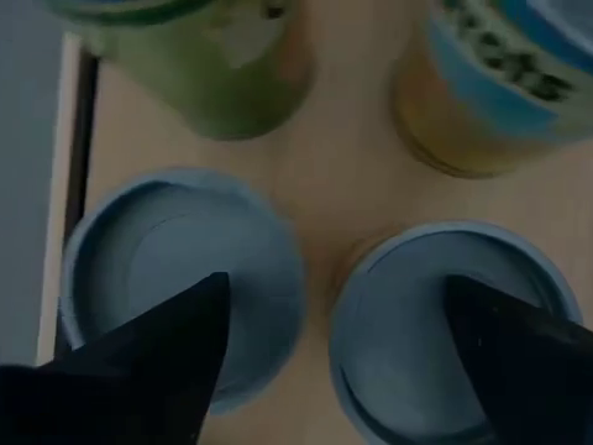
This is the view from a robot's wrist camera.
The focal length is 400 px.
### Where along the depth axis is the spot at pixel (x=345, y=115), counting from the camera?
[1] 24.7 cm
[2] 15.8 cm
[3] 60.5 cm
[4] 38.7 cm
[2]

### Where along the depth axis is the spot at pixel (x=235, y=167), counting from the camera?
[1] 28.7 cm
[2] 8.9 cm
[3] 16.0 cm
[3]

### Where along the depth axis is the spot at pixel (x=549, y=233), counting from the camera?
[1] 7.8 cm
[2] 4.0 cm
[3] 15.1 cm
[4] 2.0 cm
[3]

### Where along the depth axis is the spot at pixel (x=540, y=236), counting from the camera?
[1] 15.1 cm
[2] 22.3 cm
[1]

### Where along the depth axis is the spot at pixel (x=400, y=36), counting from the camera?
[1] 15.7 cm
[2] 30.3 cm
[1]

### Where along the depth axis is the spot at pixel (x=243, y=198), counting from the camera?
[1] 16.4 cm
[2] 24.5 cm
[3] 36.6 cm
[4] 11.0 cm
[4]

